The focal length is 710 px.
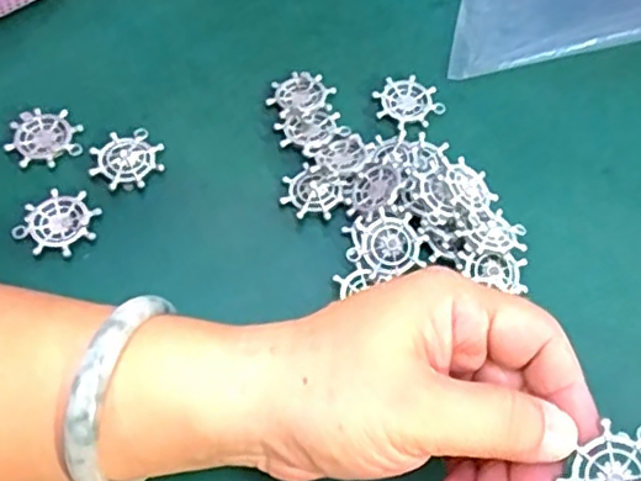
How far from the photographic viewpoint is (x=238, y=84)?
36.9cm

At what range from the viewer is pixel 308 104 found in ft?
1.174

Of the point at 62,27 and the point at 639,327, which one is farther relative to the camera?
the point at 62,27

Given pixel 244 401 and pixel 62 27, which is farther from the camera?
pixel 62 27

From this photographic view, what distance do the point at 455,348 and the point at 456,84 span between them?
0.615 ft

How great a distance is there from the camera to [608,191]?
1.130ft

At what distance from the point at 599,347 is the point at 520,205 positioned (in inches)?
2.94

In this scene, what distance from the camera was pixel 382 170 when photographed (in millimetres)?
332

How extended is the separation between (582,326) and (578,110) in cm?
12.0

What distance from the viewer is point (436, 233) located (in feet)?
1.028

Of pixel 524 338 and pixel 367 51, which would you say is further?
pixel 367 51

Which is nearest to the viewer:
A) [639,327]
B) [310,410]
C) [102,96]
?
[310,410]

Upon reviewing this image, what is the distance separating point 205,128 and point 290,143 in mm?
45

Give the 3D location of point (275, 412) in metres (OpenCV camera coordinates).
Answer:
(-0.013, 0.052, 0.215)

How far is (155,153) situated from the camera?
0.341 m

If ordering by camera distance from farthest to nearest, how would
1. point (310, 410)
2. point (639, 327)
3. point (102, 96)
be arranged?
point (102, 96), point (639, 327), point (310, 410)

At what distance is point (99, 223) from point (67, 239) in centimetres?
1.5

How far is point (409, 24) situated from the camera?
39.5 cm

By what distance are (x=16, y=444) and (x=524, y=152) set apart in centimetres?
25.7

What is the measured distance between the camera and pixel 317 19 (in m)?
0.396

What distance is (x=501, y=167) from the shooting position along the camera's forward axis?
0.348 metres

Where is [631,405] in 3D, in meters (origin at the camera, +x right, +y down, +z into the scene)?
(0.131, 0.069, 0.294)

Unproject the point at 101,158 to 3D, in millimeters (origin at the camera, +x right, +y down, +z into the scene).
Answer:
(-101, -38, 336)
